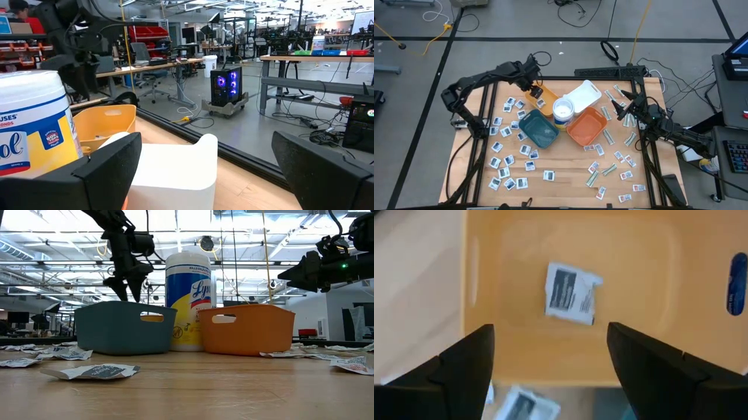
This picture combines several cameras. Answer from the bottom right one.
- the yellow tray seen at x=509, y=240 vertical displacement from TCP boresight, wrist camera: Up by 20 mm.
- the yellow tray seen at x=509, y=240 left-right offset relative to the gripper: Left by 27 mm.
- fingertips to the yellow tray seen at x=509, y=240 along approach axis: 128 mm.
